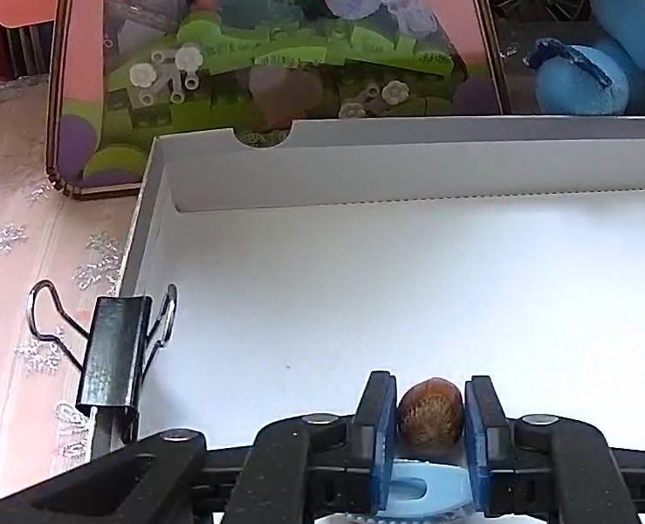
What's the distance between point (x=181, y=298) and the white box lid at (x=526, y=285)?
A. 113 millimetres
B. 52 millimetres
A.
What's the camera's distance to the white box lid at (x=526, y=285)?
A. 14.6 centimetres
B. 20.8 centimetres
B.
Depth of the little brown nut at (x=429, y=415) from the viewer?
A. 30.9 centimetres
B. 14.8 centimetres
B.
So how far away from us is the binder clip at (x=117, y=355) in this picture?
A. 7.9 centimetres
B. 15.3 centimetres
B.
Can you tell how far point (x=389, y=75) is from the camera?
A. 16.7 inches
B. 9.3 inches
B.
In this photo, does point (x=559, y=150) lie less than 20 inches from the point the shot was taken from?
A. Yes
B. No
A.
